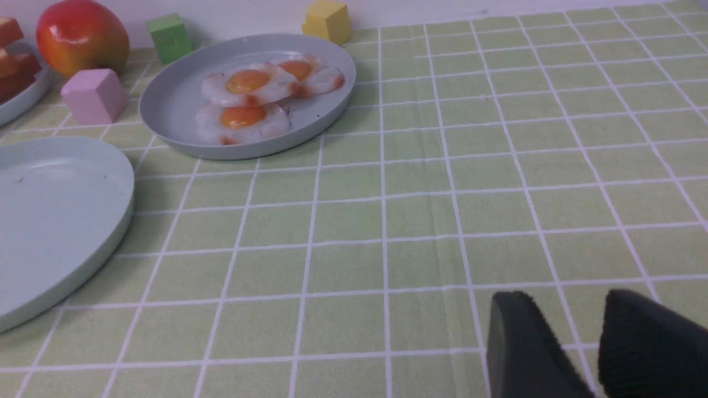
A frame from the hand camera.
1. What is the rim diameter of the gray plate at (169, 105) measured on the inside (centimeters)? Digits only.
18
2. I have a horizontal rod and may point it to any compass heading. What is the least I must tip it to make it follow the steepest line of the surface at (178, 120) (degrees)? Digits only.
5
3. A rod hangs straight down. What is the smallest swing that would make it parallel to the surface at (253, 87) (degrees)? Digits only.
83
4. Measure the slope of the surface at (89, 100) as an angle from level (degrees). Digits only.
90
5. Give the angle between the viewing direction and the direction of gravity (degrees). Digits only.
48
